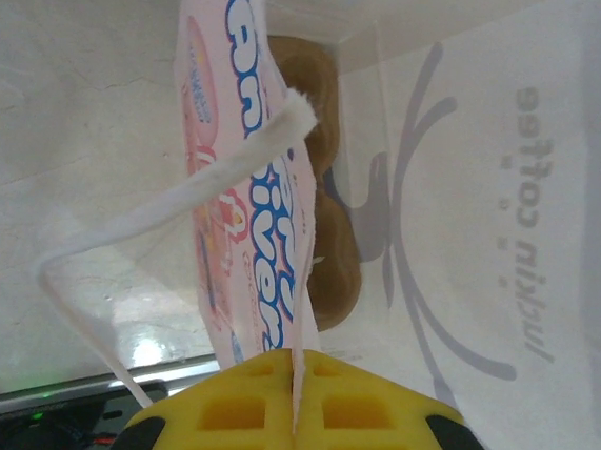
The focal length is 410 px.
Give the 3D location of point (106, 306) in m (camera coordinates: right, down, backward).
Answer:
(-0.156, 0.066, -0.329)

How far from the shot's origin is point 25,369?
31.9 centimetres

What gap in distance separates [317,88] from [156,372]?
274 millimetres

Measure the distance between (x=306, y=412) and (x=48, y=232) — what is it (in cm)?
31.0

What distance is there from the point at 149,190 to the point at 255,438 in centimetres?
29.3

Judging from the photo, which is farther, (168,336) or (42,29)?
(168,336)

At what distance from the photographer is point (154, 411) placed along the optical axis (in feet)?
0.213

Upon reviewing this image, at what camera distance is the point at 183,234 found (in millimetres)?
337

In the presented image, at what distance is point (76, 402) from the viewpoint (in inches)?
13.00

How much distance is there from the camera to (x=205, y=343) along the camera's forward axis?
1.183 feet

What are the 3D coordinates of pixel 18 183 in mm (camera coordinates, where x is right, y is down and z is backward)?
(-207, -30, -294)

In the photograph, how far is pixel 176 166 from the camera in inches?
12.84

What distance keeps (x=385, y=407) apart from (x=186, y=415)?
3.2 centimetres

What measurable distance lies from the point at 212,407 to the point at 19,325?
31.9 cm

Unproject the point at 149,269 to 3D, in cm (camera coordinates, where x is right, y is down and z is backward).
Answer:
(-12.3, 3.6, -33.4)

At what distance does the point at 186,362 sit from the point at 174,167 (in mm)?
168

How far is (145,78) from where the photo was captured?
12.11 inches

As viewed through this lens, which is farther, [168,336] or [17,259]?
[168,336]

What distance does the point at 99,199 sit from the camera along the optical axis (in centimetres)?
31.3

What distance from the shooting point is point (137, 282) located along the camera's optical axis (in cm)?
33.3

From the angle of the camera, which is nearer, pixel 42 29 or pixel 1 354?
pixel 42 29
